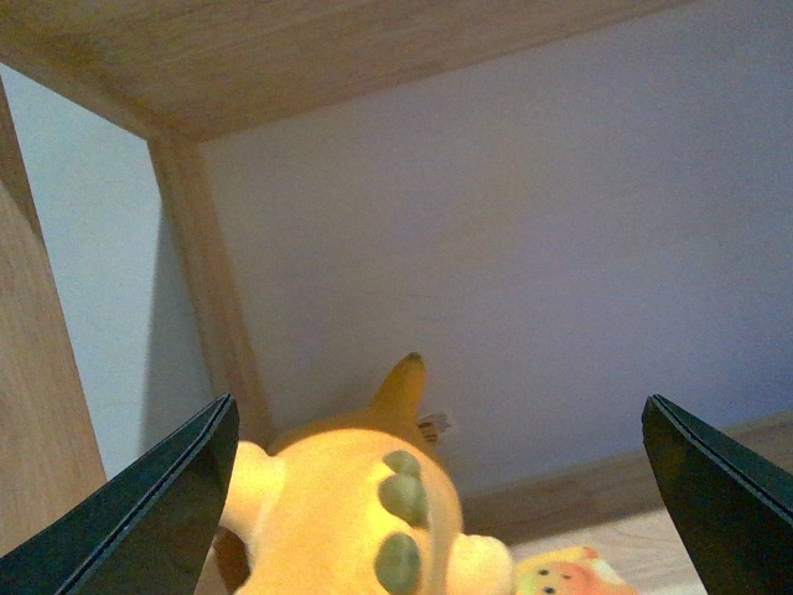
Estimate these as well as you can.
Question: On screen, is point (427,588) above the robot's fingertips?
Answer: No.

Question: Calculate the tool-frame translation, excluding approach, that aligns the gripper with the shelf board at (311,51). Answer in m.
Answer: Left 0.065 m; up 0.051 m.

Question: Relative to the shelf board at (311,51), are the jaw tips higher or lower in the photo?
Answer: Lower.

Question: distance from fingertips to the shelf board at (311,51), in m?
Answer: 0.300 m.

